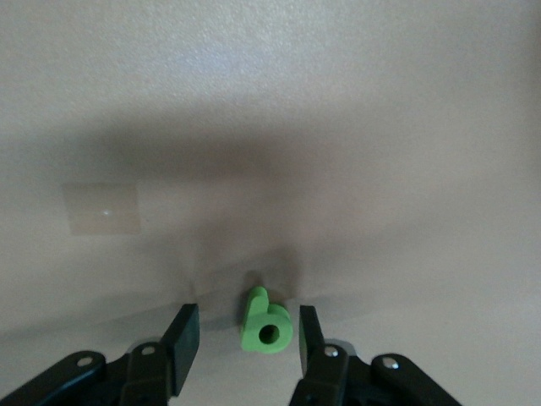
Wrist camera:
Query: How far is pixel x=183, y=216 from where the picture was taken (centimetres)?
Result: About 14.5 centimetres from the camera.
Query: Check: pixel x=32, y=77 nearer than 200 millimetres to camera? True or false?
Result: true
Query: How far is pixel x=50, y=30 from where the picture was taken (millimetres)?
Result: Roughly 118 millimetres from the viewpoint.
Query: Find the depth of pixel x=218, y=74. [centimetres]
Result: 12.8 centimetres from the camera.
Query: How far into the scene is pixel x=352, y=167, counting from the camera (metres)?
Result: It's 0.146 metres away.
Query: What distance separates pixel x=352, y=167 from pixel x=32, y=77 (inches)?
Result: About 5.2 inches, straight-line.
